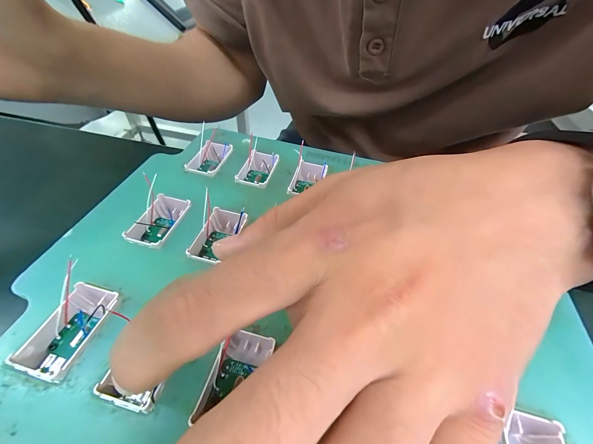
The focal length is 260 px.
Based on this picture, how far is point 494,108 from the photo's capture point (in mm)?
226

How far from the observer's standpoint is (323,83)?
0.259 meters

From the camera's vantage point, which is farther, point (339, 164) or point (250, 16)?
point (250, 16)

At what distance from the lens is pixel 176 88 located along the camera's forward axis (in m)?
0.236

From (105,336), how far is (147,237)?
2.02 inches

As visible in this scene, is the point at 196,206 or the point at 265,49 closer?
the point at 196,206

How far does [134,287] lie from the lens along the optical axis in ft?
0.353

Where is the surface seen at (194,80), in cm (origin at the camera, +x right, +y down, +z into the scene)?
(-9.6, -13.4, 25.0)

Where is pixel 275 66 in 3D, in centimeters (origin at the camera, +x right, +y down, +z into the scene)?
(-2.1, -15.6, 26.6)

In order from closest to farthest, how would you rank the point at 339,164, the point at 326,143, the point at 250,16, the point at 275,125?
the point at 339,164 < the point at 250,16 < the point at 326,143 < the point at 275,125

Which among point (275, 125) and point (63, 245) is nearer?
point (63, 245)

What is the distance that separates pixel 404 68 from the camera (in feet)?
0.716

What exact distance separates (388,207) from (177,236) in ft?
0.323

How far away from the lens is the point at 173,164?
0.526 feet

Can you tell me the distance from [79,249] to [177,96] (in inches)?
7.08

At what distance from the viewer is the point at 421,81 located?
0.225 m

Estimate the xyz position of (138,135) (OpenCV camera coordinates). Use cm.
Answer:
(-78.3, -43.1, 130.8)

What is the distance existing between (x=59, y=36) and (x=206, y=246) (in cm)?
14.9

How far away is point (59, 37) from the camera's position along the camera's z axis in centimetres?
15.0

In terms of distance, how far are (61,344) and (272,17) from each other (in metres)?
0.266

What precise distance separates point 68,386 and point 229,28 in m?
0.316

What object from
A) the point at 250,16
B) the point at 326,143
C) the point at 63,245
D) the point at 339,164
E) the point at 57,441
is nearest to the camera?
the point at 57,441

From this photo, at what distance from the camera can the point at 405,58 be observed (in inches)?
8.25
